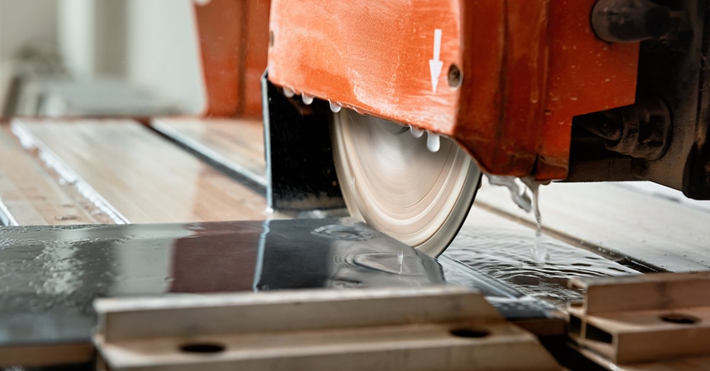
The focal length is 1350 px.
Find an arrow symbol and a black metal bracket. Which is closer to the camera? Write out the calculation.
Arrow symbol: pixel (435, 60), depth ≈ 152.9 cm
Black metal bracket: pixel (298, 152), depth ≈ 215.7 cm
Comparison: 152.9 < 215.7
Answer: arrow symbol
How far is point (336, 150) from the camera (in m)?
2.160
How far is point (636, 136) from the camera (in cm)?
157.6
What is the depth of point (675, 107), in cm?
157.0
